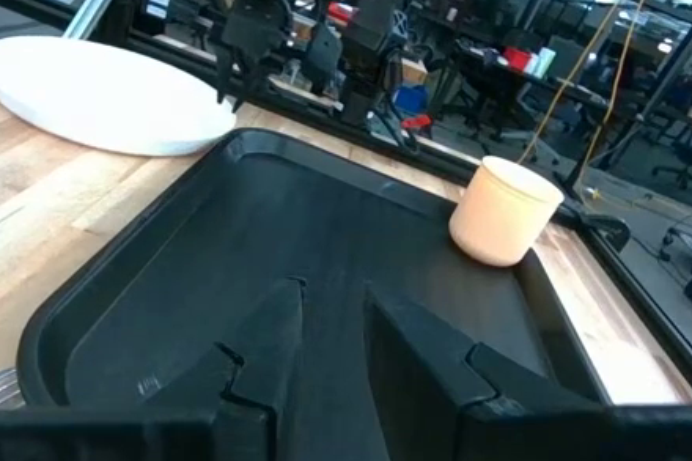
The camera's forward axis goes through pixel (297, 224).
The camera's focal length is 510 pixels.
Could you work out the 3D offset from the gripper's fingertips to the cup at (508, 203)? Three numbers please, in metres, along the camera axes: x right, y down, z forward.
Answer: (0.195, -0.037, 0.384)
